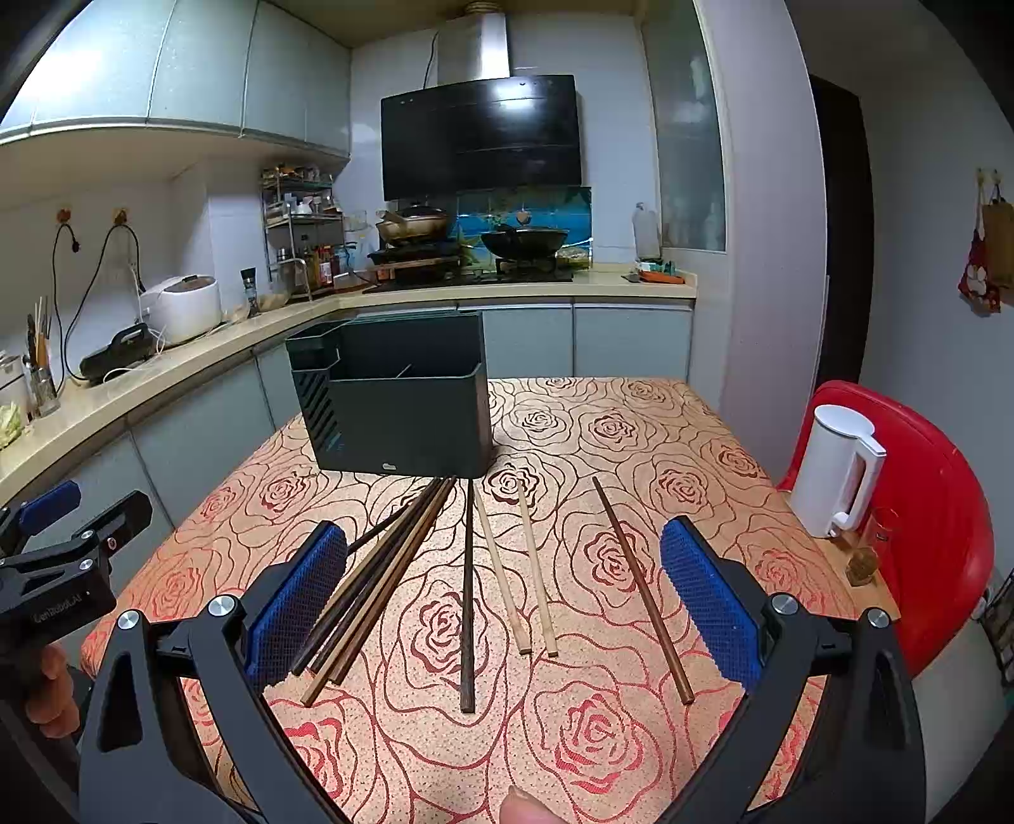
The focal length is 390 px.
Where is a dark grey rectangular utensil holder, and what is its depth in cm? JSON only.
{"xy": [392, 393], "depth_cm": 37.7}
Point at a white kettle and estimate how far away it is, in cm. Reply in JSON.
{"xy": [829, 476], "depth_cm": 50.7}
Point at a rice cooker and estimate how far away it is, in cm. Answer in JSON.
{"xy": [181, 310], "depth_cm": 84.4}
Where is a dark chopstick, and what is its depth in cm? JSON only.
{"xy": [469, 499], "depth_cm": 37.5}
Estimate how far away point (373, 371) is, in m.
0.415
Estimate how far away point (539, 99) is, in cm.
120.4
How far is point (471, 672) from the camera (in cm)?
20.4
